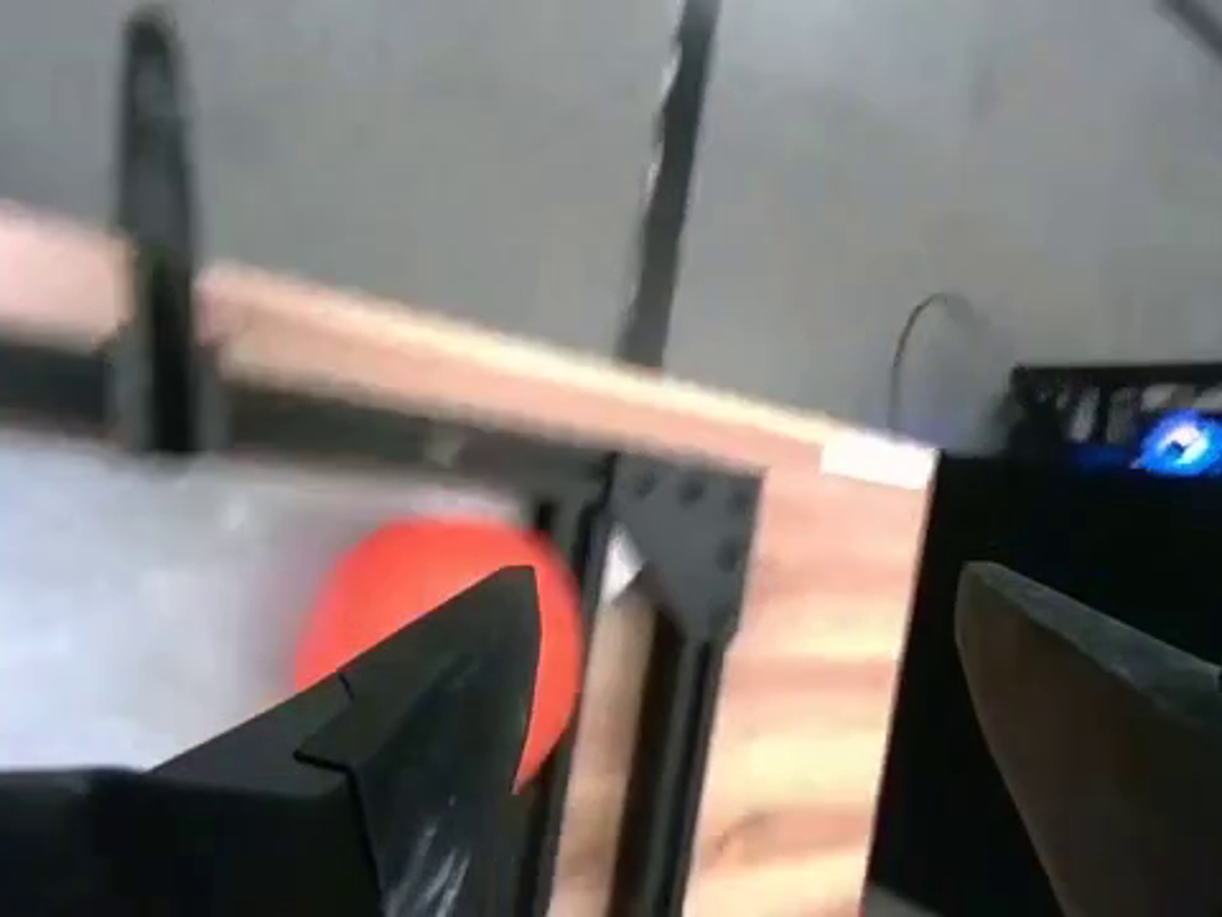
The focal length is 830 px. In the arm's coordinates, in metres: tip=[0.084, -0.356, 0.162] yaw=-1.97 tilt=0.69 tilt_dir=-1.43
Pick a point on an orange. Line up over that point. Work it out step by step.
Orange: at (398, 599)
Going straight down, the gripper lands at: (457, 527)
Offset right in the image ≈ -0.017 m
Offset up in the image ≈ -0.015 m
Image right, in the arm's axes = (cos(yaw), sin(yaw)) = (cos(-1.97), sin(-1.97)) = (-0.389, -0.921)
Image up, in the arm's axes = (-sin(yaw), cos(yaw)) = (0.921, -0.389)
Move = offset right × image right + offset up × image up = -0.017 × (-0.389, -0.921) + (-0.015) × (0.921, -0.389) = (-0.007, 0.021) m
Goal = tip + move = (0.084, -0.356) + (-0.007, 0.021) = (0.077, -0.335) m
Distance to move = √((-0.007)² + 0.021²) = 0.022 m
Lined up before moving (within 0.02 m)? 0.022 ≥ 0.02, so no
